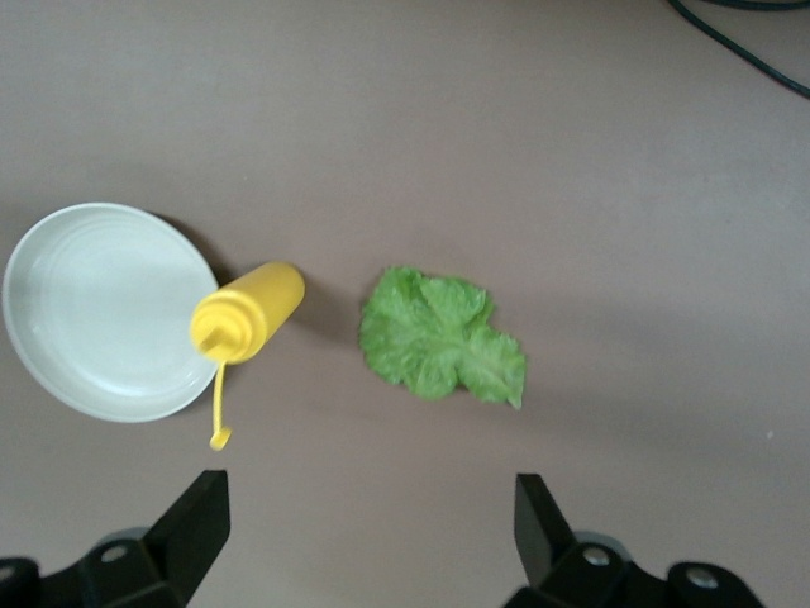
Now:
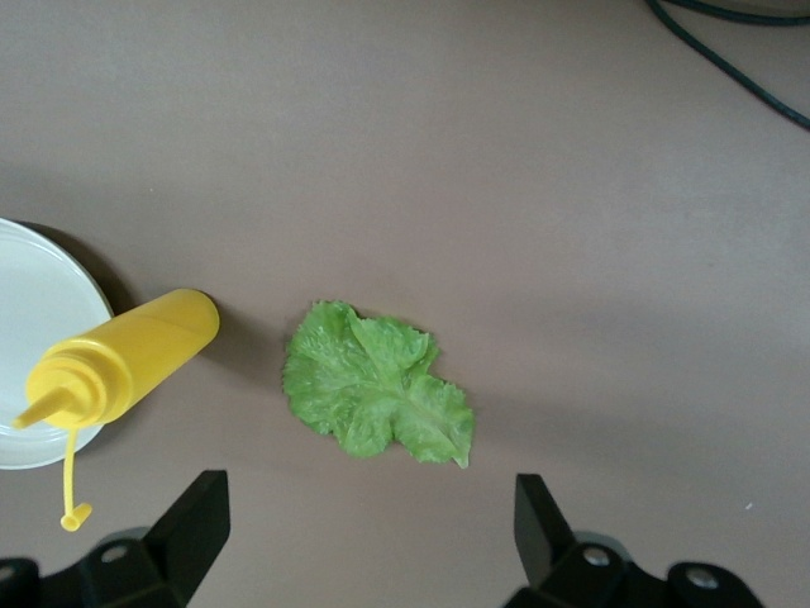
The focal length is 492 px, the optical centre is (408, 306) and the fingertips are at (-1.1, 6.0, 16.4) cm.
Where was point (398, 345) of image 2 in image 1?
[461, 301]
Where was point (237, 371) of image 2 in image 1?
[319, 332]
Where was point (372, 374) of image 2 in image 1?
[437, 328]
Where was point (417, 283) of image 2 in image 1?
[473, 248]
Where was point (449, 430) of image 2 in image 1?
[504, 375]
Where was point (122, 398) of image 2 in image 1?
[259, 339]
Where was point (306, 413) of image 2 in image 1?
[381, 365]
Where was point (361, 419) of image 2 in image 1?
[430, 367]
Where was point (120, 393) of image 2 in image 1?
[258, 334]
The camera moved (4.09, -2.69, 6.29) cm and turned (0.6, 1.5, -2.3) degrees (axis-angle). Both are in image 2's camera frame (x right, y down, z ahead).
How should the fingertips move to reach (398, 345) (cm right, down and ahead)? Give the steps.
Match in image 1: (461, 301)
Lens distortion: small
Corrected for the turn = (461, 301) rotated by (-0.6, -1.5, 2.3) degrees = (448, 308)
Shift in x = 448 - 398 = 50 px
Pixels from centre = 448 - 408 = 40 px
Depth = (focal length × move right - pixels from centre × move ahead) / shift = (492 × 4.09 - 40 × 6.29) / 50 = (2012.28 - 251.6) / 50 = 1760.68 / 50 = 35.2 cm
Right of the camera = (x - centre x) × depth / focal length = (398 - 408) × 35.2 / 492 = -0.7 cm
Down from the camera = (y - centre y) × depth / focal length = (345 - 306) × 35.2 / 492 = 2.8 cm
From the fingertips = (right, down, depth) - fingertips = (-0.7, 2.8, 35.2) - (-1.1, 6.0, 16.4) = (0.4, -3.2, 18.8) cm
Would the fingertips close on that exact spot? no
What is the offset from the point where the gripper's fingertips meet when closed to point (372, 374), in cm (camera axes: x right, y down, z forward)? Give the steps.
Match in image 1: (437, 328)
Lens distortion: small
Corrected for the turn = (437, 328) rotated by (-0.6, -1.5, 2.3) degrees = (423, 334)
Shift in x = 423 - 372 = 51 px
Pixels from centre = 423 - 408 = 15 px
Depth = (focal length × move right - pixels from centre × move ahead) / shift = (492 × 4.09 - 15 × 6.29) / 51 = (2012.28 - 94.35) / 51 = 1917.93 / 51 = 37.6 cm
Right of the camera = (x - centre x) × depth / focal length = (372 - 408) × 37.6 / 492 = -2.8 cm
Down from the camera = (y - centre y) × depth / focal length = (374 - 306) × 37.6 / 492 = 5.2 cm
From the fingertips = (right, down, depth) - fingertips = (-2.8, 5.2, 37.6) - (-1.1, 6.0, 16.4) = (-1.7, -0.8, 21.2) cm
Would the fingertips close on that exact spot? no
